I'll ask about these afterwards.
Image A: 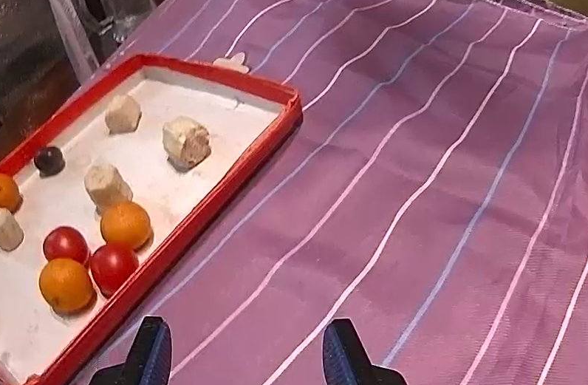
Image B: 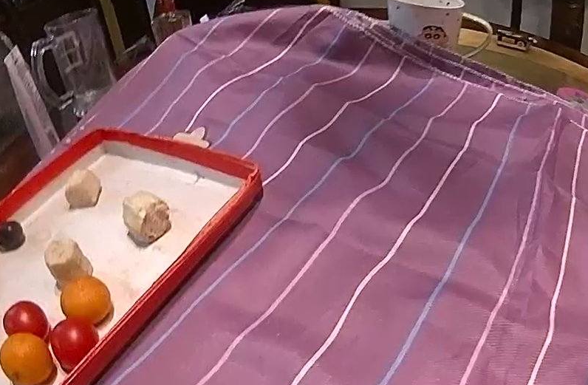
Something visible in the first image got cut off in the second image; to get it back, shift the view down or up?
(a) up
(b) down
b
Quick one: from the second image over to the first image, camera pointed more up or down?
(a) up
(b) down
b
